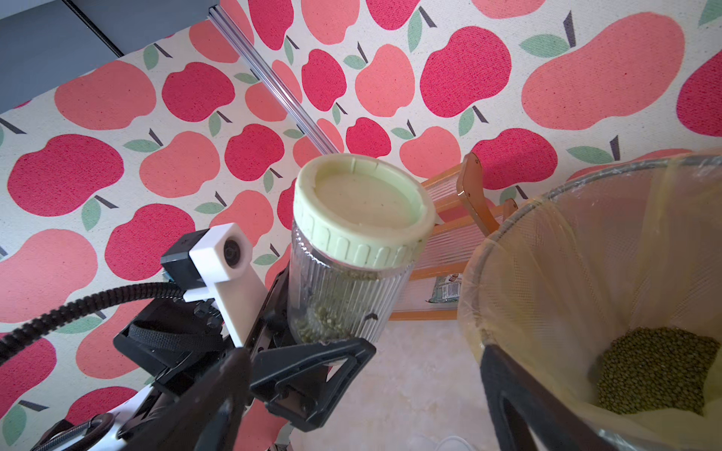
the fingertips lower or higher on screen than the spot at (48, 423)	higher
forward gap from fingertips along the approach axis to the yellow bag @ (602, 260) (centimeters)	19
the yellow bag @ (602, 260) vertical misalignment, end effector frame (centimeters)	9 down
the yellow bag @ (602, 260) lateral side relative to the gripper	right
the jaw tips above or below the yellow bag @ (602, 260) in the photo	below
